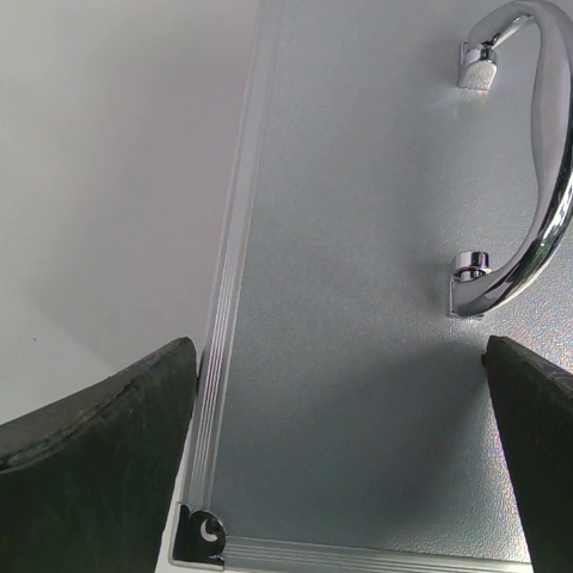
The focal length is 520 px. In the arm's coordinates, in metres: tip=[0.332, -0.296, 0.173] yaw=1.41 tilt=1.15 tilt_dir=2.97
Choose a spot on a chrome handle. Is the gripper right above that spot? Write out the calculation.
Chrome handle: at (484, 287)
Spot straight below the gripper: (341, 351)
Gap right in the image ≈ 0.039 m
Gap up in the image ≈ 0.015 m
Image right, in the arm's axes = (cos(yaw), sin(yaw)) = (cos(1.41), sin(1.41)) = (0.160, 0.987)
Image up, in the arm's axes = (-sin(yaw), cos(yaw)) = (-0.987, 0.160)
Move = gap right × image right + gap up × image up = 0.039 × (0.160, 0.987) + 0.015 × (-0.987, 0.160) = (-0.009, 0.041) m
Target = tip + move = (0.332, -0.296) + (-0.009, 0.041) = (0.323, -0.255) m
Length of the move = √((-0.009)² + 0.041²) = 0.042 m
Lined up (within 0.02 m)? 0.042 ≥ 0.02, so no
